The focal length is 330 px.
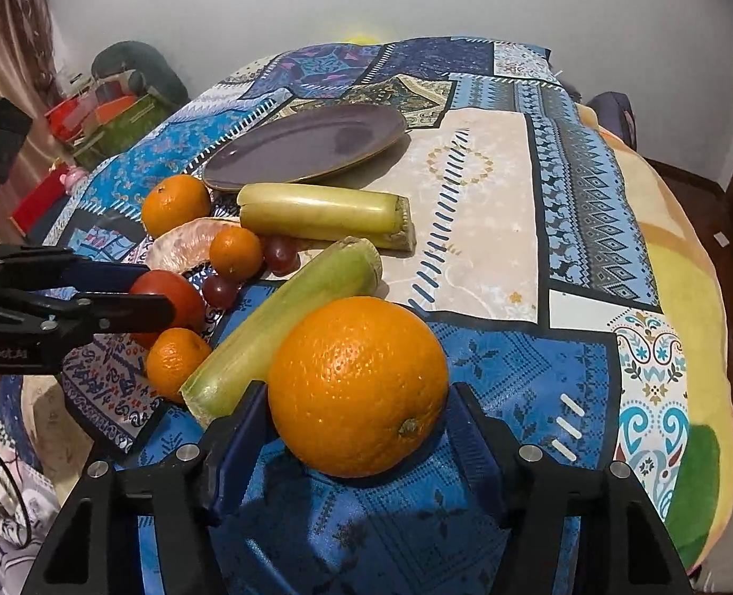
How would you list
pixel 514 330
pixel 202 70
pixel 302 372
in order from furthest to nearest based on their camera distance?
1. pixel 202 70
2. pixel 514 330
3. pixel 302 372

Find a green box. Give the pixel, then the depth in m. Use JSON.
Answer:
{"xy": [125, 129], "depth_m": 1.022}

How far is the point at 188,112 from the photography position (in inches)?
18.25

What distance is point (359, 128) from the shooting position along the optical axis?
289 mm

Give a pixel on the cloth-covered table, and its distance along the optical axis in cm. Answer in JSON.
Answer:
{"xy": [499, 212], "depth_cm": 20.0}

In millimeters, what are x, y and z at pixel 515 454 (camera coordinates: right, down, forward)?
(38, 39, 69)

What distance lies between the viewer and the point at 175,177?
0.229 m

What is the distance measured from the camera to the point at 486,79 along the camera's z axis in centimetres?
37.6

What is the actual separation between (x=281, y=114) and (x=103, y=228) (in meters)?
0.276

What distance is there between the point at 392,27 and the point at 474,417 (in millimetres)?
1397

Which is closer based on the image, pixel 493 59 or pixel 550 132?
pixel 550 132

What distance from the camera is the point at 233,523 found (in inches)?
3.97

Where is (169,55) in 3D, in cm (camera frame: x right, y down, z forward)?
(-93.0, -118.1, 103.7)

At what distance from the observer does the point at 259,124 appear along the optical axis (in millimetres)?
373

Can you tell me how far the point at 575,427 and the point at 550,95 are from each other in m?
0.438

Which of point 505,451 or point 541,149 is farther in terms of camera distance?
point 541,149

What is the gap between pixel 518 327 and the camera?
14.7 centimetres

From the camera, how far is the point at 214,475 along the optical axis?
0.064m

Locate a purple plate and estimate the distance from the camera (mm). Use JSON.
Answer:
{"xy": [307, 149], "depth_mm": 287}

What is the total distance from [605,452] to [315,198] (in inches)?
7.84
